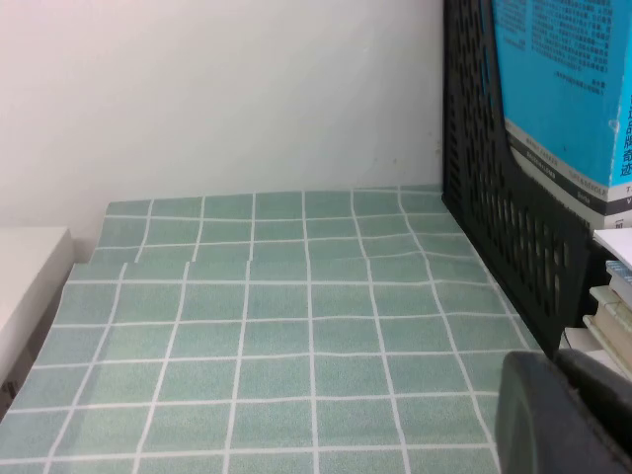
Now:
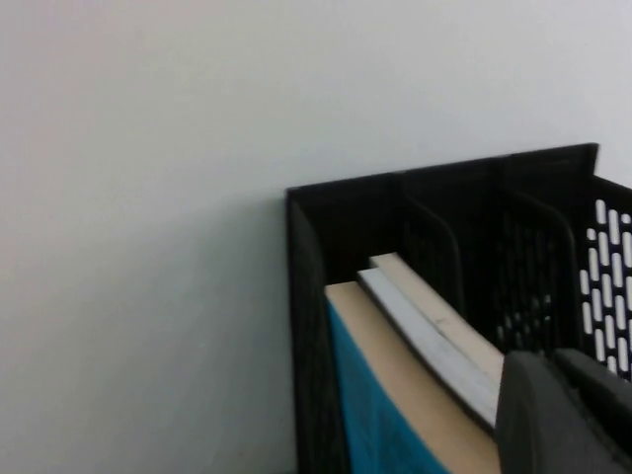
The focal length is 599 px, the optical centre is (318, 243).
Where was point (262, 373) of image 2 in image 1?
[410, 87]
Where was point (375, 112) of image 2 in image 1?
out of view
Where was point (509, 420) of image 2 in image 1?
on the gripper
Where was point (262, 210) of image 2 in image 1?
out of view
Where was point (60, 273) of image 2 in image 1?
out of view
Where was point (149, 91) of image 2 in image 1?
out of view
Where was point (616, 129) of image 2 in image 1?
out of view
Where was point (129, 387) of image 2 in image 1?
[300, 88]
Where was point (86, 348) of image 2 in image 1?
[268, 45]
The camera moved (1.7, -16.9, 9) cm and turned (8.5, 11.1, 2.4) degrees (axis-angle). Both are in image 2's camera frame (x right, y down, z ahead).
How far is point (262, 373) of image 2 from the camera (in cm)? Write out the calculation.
Match in image 1: (410, 87)
Lens distortion: small
With the camera's turn undone = (410, 87) rotated by (-8.5, -11.1, -2.4) degrees = (288, 179)
Parallax in y = 179 − 373 = -194 px
Pixels from centre = 179 − 243 = -64 px
Depth = (focal length × move down − pixels from centre × move ahead) ÷ parallax = (599 × (-16.9) − (-64) × 9) ÷ (-194) = (-10123.1 − (-576)) ÷ (-194) = -9547.1 ÷ (-194) = 49.2 cm
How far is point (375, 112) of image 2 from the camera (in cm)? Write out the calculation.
Match in image 1: out of view, so can't triangulate
Estimated depth ≈ 43.9 cm
